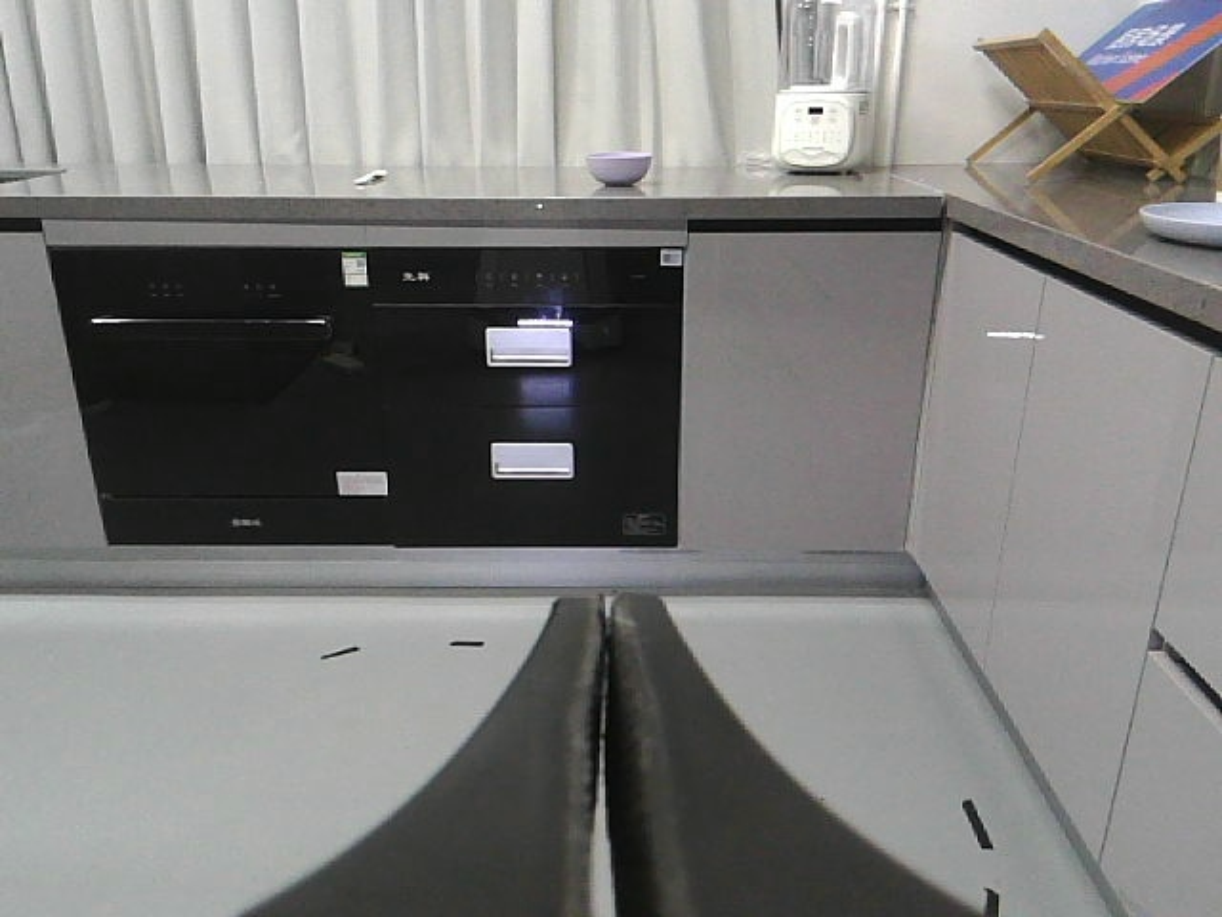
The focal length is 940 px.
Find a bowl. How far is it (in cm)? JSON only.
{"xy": [619, 165], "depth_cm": 179.5}
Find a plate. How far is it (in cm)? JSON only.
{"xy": [1184, 224], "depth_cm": 113.4}
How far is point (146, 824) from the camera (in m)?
1.375
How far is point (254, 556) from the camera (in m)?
1.967
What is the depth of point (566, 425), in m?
1.852
